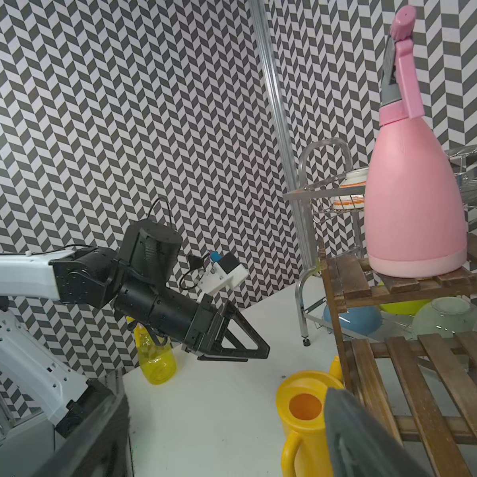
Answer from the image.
(1) Which side of the frame should the arm head for if it wants to touch the pink spray bottle at (x=413, y=198): right or left?
(A) left (B) right
Solution: (B) right
(2) In the camera image, does the pink spray bottle at (x=413, y=198) fail to be on the gripper's right?
(A) no (B) yes
Solution: (A) no
